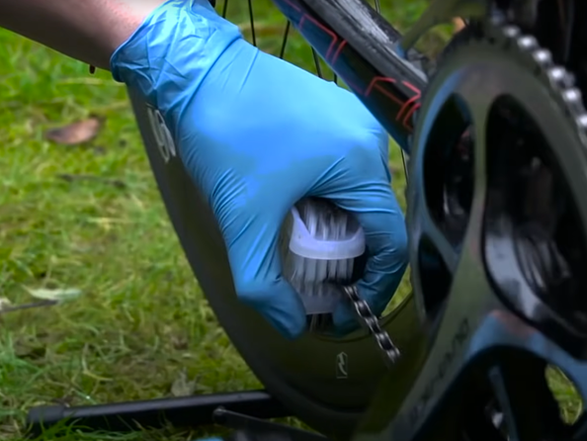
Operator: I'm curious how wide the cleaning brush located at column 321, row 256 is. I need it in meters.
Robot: 0.043 m
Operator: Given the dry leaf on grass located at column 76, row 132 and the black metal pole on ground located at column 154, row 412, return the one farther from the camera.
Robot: The dry leaf on grass
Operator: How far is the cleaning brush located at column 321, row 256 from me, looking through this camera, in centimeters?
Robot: 92.1 cm
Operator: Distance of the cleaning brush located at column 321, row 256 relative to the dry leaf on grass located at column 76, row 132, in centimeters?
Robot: 73.3 cm
